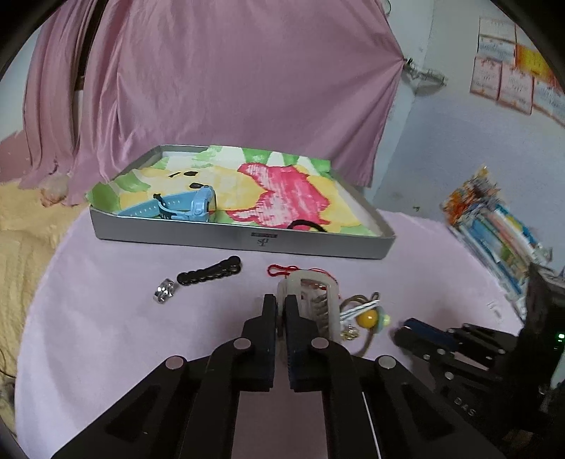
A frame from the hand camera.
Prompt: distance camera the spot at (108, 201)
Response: Roughly 18.5 centimetres.

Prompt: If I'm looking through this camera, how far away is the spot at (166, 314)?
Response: That's 14.0 centimetres.

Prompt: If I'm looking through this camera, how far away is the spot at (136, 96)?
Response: Roughly 57.3 centimetres from the viewpoint.

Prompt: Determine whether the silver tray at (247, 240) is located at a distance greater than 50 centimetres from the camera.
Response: No

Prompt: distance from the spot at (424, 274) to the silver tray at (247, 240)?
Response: Approximately 25.5 centimetres.

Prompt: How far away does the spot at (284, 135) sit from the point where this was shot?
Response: The depth is 93.3 centimetres.

